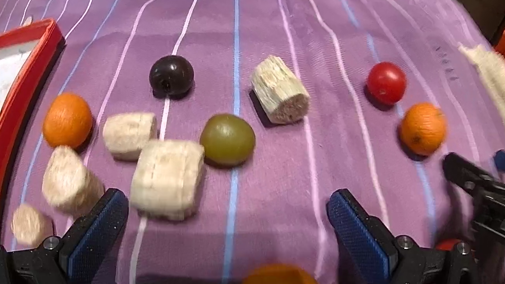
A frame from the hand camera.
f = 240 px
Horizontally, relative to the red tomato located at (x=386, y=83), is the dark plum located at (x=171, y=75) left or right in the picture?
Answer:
left
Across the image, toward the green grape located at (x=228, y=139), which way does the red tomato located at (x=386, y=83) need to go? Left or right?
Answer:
left
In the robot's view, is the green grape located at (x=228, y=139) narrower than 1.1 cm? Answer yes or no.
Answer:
no
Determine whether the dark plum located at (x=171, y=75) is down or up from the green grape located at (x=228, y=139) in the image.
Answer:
up
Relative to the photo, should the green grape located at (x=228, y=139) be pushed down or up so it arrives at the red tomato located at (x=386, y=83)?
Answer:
up
